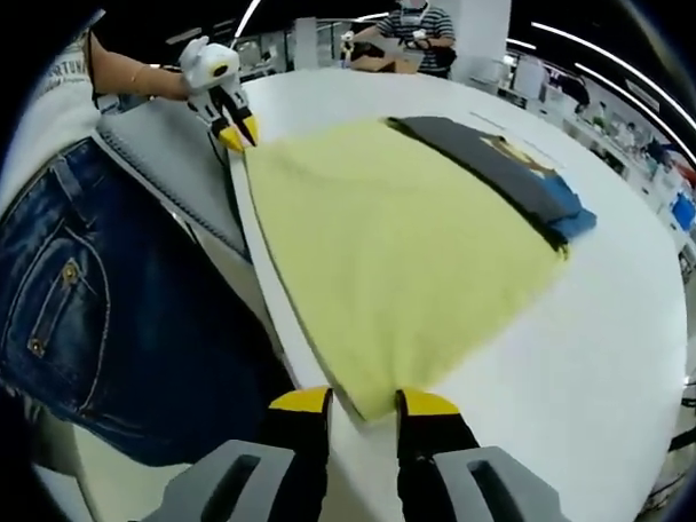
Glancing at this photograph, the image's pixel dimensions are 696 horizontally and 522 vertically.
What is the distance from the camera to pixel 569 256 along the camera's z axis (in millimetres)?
158

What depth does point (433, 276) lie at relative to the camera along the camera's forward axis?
15.2cm

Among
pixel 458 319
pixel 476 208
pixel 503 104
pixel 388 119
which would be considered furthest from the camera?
pixel 503 104

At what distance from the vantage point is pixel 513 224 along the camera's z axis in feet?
0.610

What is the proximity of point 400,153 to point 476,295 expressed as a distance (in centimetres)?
19.7

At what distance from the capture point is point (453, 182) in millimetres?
227

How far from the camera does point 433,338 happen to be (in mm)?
126

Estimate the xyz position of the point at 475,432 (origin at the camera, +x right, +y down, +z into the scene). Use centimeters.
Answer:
(6.5, 8.8, 8.9)

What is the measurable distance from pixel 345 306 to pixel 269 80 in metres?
1.426

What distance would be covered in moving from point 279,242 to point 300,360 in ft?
0.304

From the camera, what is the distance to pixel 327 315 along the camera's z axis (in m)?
0.140

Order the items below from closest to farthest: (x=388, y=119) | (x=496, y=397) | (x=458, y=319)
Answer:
(x=496, y=397)
(x=458, y=319)
(x=388, y=119)

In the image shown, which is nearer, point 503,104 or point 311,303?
point 311,303

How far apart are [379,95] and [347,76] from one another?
513 mm

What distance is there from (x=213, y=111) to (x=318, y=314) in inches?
13.16

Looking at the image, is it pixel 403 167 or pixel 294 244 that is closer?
pixel 294 244

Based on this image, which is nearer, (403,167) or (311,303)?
(311,303)

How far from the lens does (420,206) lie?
199 millimetres

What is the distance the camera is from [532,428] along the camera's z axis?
0.081 metres

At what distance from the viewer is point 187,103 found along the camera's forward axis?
0.794ft

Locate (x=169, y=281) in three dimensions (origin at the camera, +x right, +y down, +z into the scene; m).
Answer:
(-0.138, 0.013, 0.151)

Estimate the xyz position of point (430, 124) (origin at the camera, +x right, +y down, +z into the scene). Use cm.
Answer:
(13.3, -22.9, 33.8)

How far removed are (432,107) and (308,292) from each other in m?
0.557
